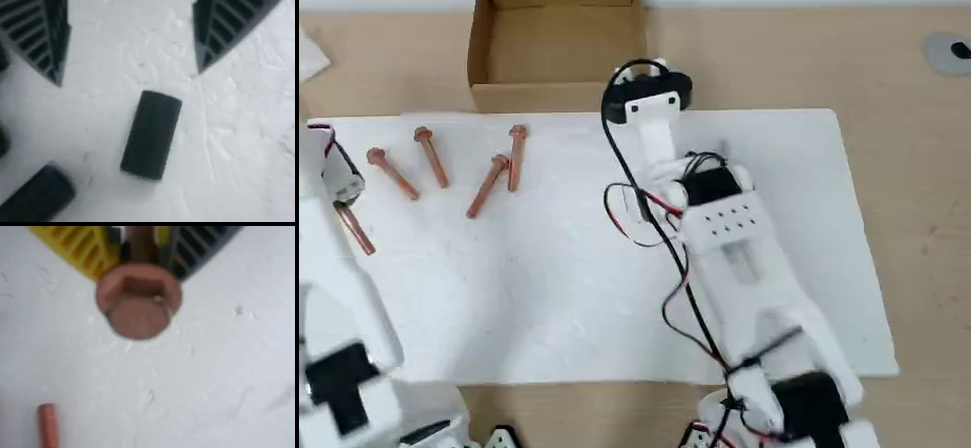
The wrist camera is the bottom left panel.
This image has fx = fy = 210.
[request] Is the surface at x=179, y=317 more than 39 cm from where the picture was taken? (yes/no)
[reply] No.
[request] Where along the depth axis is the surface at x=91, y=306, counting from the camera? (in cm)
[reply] 25.2 cm.
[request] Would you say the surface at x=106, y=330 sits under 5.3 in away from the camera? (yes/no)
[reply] No.
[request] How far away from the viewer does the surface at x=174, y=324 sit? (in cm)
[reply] 24.9 cm.
